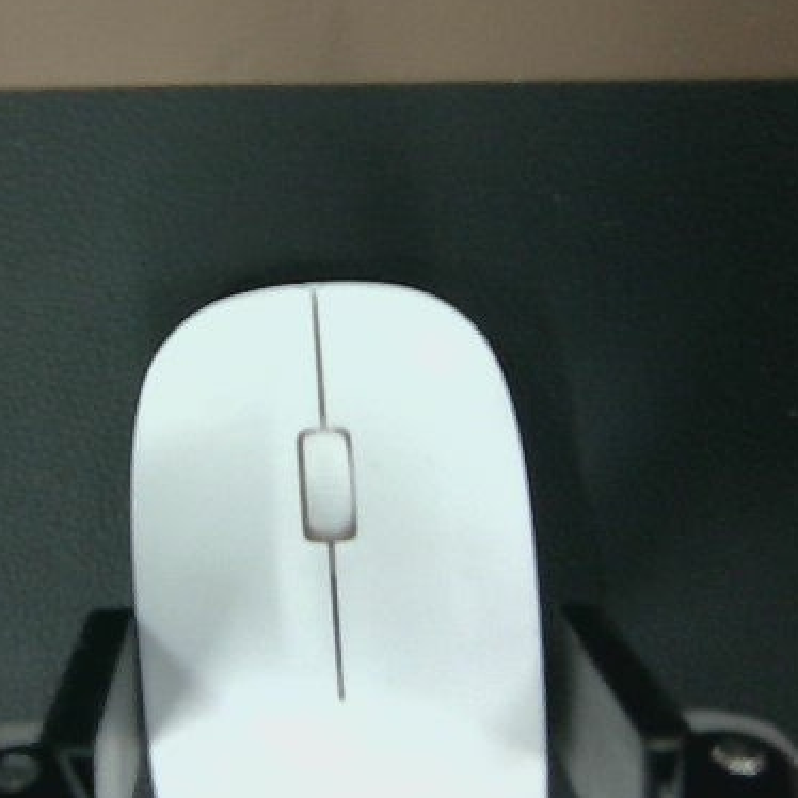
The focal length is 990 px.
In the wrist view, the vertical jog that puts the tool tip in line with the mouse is 0.019 m up.
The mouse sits 0.141 m from the camera.
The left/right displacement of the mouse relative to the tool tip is 0.002 m to the left.
